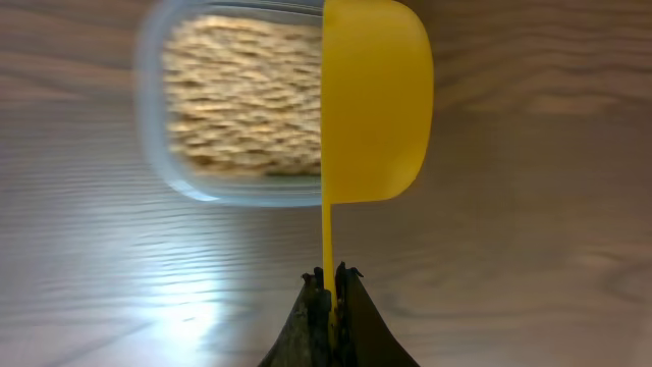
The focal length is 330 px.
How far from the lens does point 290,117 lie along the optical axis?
0.210 meters

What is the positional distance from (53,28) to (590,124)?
1.550 feet

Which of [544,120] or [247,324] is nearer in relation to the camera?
[247,324]

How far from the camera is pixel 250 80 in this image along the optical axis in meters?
0.201

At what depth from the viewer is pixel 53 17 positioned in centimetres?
20.4

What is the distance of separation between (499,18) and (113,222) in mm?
357

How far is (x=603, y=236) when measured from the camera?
0.395 metres

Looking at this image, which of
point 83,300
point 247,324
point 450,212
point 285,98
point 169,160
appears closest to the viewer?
point 169,160

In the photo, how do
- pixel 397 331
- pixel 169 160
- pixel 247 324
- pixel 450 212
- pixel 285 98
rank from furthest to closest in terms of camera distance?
pixel 397 331 > pixel 450 212 > pixel 247 324 > pixel 285 98 > pixel 169 160

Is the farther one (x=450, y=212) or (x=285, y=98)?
(x=450, y=212)

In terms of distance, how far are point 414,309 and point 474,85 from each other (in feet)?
0.753

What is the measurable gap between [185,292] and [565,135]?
39.7cm

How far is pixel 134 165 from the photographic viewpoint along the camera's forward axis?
0.784 ft

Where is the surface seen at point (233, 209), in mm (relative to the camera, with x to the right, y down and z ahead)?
(-72, 22, 266)

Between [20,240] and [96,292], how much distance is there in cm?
6.3

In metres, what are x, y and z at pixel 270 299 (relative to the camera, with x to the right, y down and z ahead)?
(-0.047, 0.106, 0.297)

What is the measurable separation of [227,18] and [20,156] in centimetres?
17.0

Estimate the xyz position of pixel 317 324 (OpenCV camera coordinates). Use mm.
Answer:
(-1, 29, 67)

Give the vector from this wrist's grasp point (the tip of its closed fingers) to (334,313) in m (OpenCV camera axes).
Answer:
(0.003, -0.006, -0.023)

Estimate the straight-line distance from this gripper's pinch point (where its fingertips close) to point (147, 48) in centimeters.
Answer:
14.7

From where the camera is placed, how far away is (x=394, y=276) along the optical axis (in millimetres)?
327

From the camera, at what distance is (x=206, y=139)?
0.195m

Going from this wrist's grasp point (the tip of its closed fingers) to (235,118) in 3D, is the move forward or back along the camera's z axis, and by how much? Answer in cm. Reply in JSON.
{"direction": "forward", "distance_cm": 10.7}

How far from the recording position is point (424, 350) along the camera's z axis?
1.200ft

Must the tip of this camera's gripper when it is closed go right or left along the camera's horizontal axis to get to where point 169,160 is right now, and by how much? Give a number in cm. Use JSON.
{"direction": "left", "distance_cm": 8.3}

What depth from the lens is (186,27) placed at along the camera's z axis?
6.78 inches

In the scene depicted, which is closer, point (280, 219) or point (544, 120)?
point (280, 219)
